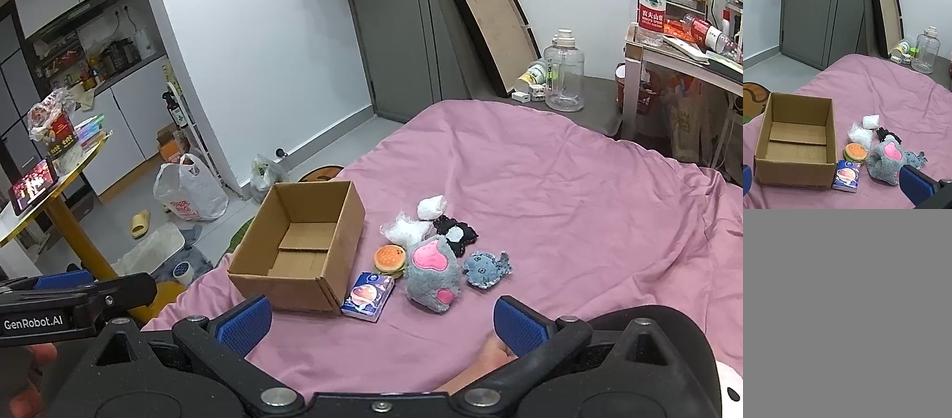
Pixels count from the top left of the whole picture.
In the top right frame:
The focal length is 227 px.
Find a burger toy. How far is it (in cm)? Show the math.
Pixel: (854, 152)
Endpoints: (843, 150), (867, 154)
Apparent size = √((867 - 843)² + (154 - 150)²) = 24 px
Real size ≈ 5.5 cm
Distance = focal length × real size / apparent size = 227 × 5.5 / 24 = 52.0 cm
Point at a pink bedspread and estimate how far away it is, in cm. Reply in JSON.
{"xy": [935, 116], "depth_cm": 67.7}
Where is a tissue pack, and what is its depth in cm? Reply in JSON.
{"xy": [847, 175], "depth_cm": 46.4}
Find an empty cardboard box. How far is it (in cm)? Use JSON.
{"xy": [795, 143], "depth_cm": 53.6}
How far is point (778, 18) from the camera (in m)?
1.72
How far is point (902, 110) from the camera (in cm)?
69.0
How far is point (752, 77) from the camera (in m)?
1.59
